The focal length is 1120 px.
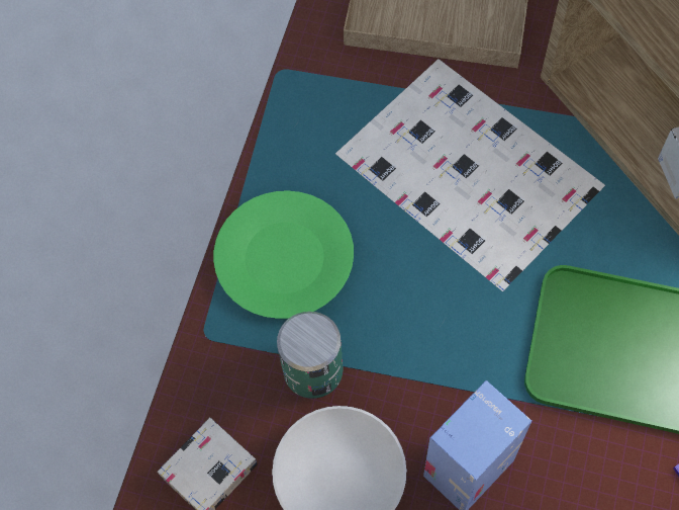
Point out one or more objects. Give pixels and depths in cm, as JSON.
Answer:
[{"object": "bowl", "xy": [340, 462], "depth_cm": 133.7}, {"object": "box", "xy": [207, 466], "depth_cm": 131.5}, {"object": "plate", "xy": [283, 254], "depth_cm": 145.3}]

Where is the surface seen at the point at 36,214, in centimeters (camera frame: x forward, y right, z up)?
(236.6, -64.2, 8.7)

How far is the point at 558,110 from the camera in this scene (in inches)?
60.61

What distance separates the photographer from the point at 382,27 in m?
1.60

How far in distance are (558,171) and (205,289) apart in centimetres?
49.5

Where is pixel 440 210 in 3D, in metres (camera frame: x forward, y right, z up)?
(1.477, 0.133, 0.058)

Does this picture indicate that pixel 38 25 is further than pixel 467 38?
Yes

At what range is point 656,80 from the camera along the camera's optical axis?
5.035ft

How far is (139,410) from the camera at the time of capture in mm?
2178

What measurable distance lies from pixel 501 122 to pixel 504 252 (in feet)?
0.64

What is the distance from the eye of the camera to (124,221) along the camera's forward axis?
235.3 centimetres

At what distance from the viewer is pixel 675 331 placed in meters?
1.39

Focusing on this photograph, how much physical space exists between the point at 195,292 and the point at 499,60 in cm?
53.4

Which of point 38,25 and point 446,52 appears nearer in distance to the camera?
point 446,52

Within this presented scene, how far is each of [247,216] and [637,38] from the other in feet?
1.76

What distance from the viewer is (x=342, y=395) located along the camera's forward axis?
1.38 meters

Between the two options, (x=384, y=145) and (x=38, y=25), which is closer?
(x=384, y=145)

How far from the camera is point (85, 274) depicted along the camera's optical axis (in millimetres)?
2303
